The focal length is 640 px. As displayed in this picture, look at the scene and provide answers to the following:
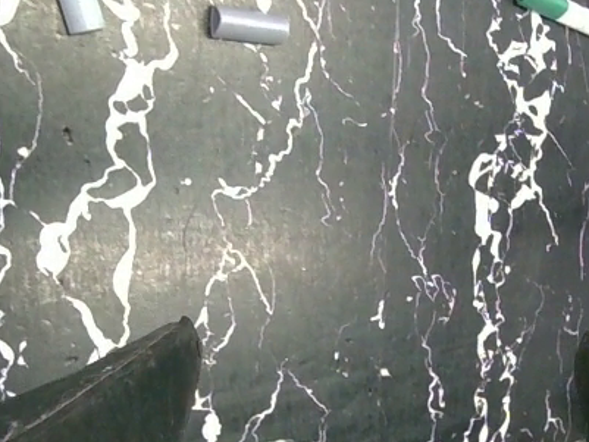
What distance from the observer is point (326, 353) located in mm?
324

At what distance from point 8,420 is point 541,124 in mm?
332

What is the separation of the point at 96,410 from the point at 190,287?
185 millimetres

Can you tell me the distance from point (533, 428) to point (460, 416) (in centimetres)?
7.2

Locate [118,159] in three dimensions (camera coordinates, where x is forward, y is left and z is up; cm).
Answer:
(26.4, 6.8, 2.4)

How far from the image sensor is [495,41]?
1.085 feet

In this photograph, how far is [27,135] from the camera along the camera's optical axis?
24.9 centimetres

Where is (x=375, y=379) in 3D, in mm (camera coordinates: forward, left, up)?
(341, -45, -87)

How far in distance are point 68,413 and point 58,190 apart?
0.176 m

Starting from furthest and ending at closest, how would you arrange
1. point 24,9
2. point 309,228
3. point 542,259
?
point 542,259 → point 309,228 → point 24,9

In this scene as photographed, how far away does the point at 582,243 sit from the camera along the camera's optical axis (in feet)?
1.288

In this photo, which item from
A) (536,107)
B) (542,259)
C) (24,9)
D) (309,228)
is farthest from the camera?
(542,259)

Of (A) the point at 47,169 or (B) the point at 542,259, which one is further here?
(B) the point at 542,259

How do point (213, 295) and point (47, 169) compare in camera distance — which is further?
point (213, 295)

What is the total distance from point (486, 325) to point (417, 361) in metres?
0.052

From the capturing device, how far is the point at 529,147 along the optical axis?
0.357 meters

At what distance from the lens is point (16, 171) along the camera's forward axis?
250 millimetres

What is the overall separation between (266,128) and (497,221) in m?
0.152

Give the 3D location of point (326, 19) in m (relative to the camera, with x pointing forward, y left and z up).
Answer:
(0.289, -0.016, 0.090)

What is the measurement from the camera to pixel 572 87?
36.2 centimetres

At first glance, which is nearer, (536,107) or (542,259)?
(536,107)

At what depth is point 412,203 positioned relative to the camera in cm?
32.9

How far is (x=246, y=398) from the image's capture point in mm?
309
